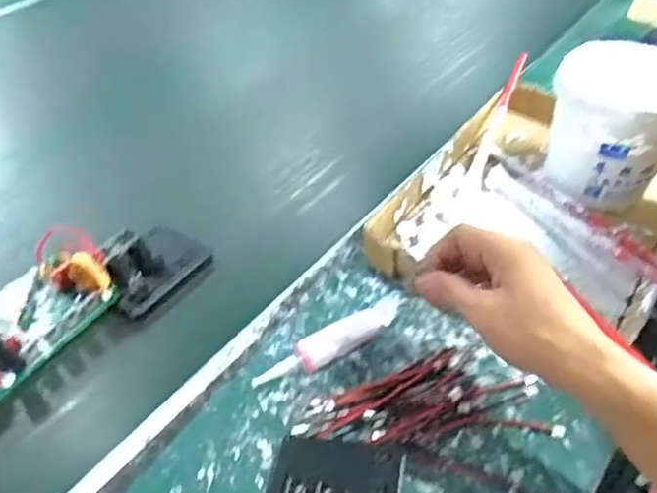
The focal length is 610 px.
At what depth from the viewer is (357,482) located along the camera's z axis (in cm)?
40.9

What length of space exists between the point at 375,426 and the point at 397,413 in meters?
0.020

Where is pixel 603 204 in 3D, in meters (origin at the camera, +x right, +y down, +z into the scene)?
(0.272, -0.042, 0.591)

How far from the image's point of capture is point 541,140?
659mm

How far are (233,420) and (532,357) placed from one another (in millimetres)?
226

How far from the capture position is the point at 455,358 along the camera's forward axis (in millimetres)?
475

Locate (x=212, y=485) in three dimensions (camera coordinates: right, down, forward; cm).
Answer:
(-7.9, 16.5, 42.3)

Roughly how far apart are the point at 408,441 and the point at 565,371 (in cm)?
13.8

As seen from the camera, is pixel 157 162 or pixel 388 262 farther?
pixel 157 162

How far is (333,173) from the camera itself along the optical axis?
2382mm

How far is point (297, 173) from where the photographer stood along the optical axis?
2332 mm

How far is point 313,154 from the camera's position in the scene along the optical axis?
7.613 feet

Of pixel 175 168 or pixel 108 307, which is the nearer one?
pixel 108 307

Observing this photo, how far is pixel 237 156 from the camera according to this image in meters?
2.189

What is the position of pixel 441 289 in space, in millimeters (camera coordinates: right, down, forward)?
(75, 29, 399)

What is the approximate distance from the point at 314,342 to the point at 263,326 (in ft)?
0.210

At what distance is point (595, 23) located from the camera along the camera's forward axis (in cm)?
92.4

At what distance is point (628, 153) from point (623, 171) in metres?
0.020

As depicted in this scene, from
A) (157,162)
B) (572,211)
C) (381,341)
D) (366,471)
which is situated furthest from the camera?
(157,162)

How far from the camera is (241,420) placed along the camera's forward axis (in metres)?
0.456

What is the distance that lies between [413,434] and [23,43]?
1632mm

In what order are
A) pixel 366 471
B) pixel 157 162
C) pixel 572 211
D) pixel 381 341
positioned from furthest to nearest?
pixel 157 162 > pixel 572 211 > pixel 381 341 > pixel 366 471

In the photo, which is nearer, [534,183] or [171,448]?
[171,448]
